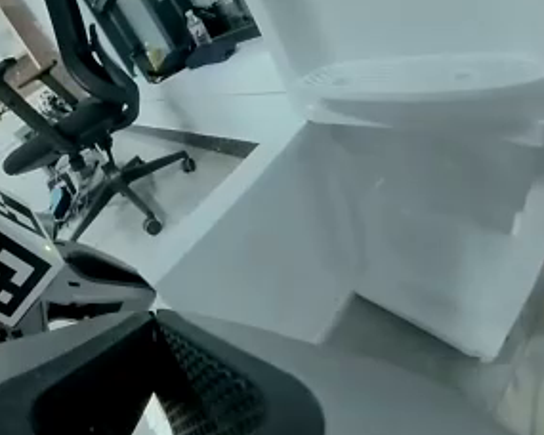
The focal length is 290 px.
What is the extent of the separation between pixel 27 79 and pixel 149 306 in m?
1.396

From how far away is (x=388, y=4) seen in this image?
8.72 inches

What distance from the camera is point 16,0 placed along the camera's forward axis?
1598mm

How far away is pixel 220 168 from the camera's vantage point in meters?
1.164

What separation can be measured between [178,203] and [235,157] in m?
0.307

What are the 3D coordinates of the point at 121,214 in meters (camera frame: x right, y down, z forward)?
(-0.647, 0.003, 1.144)

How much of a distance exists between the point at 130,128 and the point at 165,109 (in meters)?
0.823

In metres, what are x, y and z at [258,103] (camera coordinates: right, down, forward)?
(-0.027, -0.347, 0.866)

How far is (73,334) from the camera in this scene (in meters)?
0.073

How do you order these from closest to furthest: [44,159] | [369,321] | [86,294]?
[86,294] < [369,321] < [44,159]

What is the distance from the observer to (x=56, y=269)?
153 millimetres

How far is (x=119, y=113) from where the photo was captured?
85.3 centimetres

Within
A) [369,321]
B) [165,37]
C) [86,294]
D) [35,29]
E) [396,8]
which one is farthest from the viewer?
[35,29]

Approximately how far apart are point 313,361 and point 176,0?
5.627 ft

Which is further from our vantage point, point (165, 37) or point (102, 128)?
point (165, 37)

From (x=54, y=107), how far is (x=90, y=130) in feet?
1.059

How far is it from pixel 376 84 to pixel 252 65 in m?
0.616

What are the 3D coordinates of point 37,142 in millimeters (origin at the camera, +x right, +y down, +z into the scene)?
(-753, -235, 703)

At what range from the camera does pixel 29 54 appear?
6.257 feet

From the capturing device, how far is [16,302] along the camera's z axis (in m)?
0.137

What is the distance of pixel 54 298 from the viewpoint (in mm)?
166

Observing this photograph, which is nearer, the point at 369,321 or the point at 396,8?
the point at 396,8

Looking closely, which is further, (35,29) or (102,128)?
(35,29)
